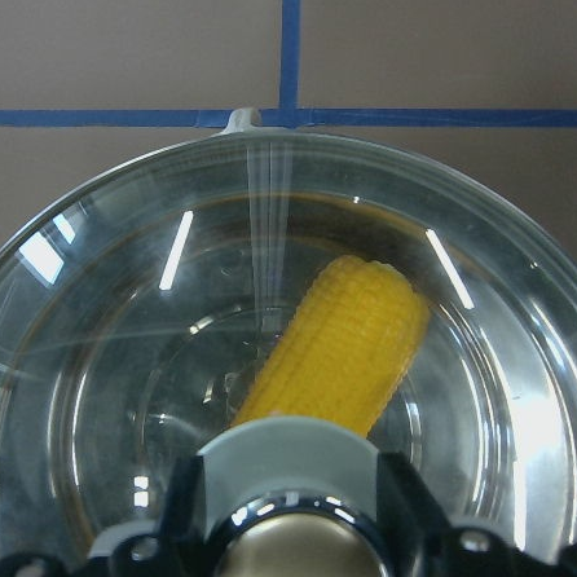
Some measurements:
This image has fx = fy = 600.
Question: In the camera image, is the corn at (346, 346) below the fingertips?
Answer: No.

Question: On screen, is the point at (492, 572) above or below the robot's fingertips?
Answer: In the picture, the point at (492, 572) is below the robot's fingertips.

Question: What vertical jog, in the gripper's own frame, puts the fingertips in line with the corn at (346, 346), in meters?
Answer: It's 0.022 meters up.

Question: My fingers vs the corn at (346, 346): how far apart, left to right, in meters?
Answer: Approximately 0.027 meters to the right.

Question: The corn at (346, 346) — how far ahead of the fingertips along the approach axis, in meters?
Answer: Around 0.072 meters forward.

